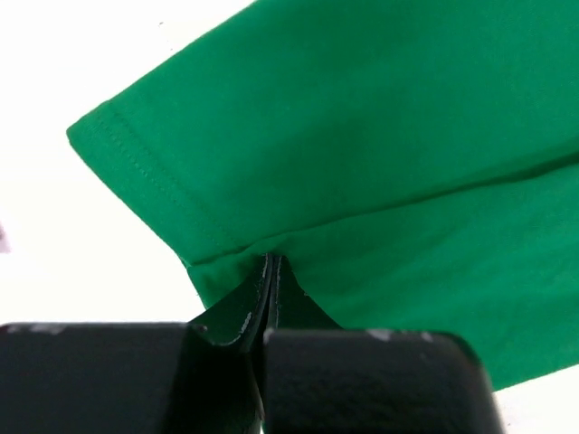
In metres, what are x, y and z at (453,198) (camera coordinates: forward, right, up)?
(0.139, 0.065, 0.008)

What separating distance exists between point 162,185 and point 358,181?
7.6cm

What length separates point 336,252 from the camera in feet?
0.480

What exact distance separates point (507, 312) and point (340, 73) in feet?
0.420

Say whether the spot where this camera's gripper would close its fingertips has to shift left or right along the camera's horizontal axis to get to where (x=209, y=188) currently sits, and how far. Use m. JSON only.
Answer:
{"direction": "left", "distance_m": 0.025}

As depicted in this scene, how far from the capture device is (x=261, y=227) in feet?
0.477

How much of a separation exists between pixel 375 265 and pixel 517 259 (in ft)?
0.198

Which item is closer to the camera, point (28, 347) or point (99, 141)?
point (28, 347)

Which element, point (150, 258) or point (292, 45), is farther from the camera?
point (150, 258)

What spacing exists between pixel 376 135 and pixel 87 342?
11.9 centimetres

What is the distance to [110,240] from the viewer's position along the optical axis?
0.501 feet

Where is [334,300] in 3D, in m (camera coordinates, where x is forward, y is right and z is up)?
(0.159, 0.021, -0.036)

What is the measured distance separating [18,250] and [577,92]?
232 mm

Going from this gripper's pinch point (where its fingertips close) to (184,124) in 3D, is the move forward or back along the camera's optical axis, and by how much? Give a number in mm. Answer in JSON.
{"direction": "back", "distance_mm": 20}

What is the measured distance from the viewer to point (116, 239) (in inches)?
6.01

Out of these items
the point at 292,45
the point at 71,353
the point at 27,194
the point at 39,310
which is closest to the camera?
the point at 71,353

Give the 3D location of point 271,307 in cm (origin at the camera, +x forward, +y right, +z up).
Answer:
(8.9, -0.4, -2.2)

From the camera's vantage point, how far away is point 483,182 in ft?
0.449

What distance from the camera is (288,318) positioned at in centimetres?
8.1

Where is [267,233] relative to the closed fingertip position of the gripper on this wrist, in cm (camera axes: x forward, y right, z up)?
(-0.3, -0.3, 1.2)

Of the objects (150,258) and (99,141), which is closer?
(99,141)

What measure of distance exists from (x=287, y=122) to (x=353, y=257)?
0.061 meters

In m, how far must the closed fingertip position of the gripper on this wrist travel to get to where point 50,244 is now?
0.099

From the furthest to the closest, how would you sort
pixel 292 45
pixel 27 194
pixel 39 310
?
pixel 39 310 → pixel 27 194 → pixel 292 45

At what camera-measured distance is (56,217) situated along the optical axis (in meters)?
0.149

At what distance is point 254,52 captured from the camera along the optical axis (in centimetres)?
11.9

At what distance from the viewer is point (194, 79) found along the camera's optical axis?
12.3 centimetres
